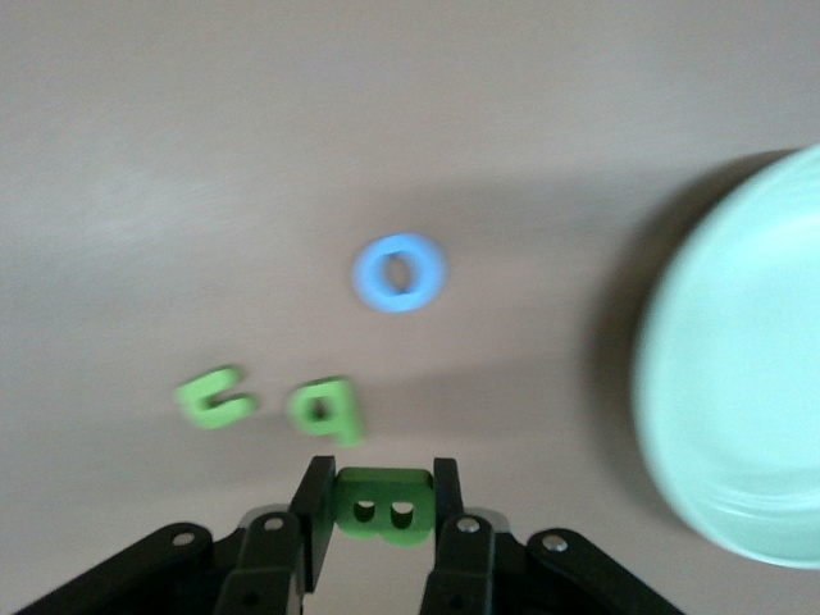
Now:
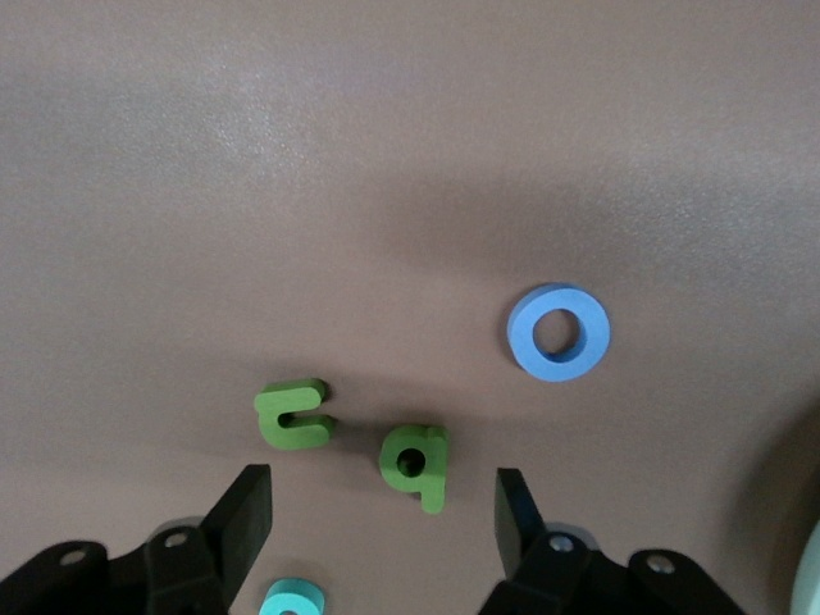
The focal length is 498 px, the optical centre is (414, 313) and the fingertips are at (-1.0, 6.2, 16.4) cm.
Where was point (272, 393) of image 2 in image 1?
[189, 385]
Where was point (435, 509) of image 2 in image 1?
[352, 442]
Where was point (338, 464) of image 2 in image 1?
[262, 426]
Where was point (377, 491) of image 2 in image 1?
[302, 443]
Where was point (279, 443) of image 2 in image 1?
[207, 423]
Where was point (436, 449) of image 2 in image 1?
[335, 392]
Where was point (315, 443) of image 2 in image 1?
[237, 415]
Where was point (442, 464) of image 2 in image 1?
[345, 404]
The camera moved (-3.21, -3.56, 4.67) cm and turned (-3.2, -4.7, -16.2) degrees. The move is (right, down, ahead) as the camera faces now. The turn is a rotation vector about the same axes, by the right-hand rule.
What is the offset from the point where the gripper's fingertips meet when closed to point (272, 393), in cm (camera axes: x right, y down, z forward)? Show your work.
Same point in image 1: (189, 385)
Lens distortion: small
With the camera's turn undone = (189, 385) rotated by (3.2, 4.7, 16.2) degrees = (230, 298)
Disparity in y = 298 - 393 = -95 px
Pixels from centre = 298 - 313 = -15 px
Depth = (focal length * move down - pixels from centre * move ahead) / disparity = (498 * (-3.56) - (-15) * 4.67) / (-95) = (-1772.88 - (-70.05)) / (-95) = -1702.83 / (-95) = 17.9 cm
Right of the camera = (x - centre x) * depth / focal length = (272 - 414) * 17.9 / 498 = -5.1 cm
Down from the camera = (y - centre y) * depth / focal length = (393 - 313) * 17.9 / 498 = 2.9 cm
From the fingertips = (right, down, depth) - fingertips = (-5.1, 2.9, 17.9) - (-1.0, 6.2, 16.4) = (-4.1, -3.3, 1.5) cm
Would the fingertips close on that exact spot? no
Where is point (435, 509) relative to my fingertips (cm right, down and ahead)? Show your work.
Same point in image 1: (352, 442)
Lens distortion: small
With the camera's turn undone = (352, 442) rotated by (3.2, 4.7, 16.2) degrees = (364, 396)
Disparity in y = 396 - 509 = -113 px
Pixels from centre = 396 - 313 = 83 px
Depth = (focal length * move down - pixels from centre * move ahead) / disparity = (498 * (-3.56) - 83 * 4.67) / (-113) = (-1772.88 - 387.61) / (-113) = -2160.49 / (-113) = 19.1 cm
Right of the camera = (x - centre x) * depth / focal length = (435 - 414) * 19.1 / 498 = 0.8 cm
Down from the camera = (y - centre y) * depth / focal length = (509 - 313) * 19.1 / 498 = 7.5 cm
From the fingertips = (right, down, depth) - fingertips = (0.8, 7.5, 19.1) - (-1.0, 6.2, 16.4) = (1.8, 1.3, 2.7) cm
Would the fingertips close on that exact spot? no
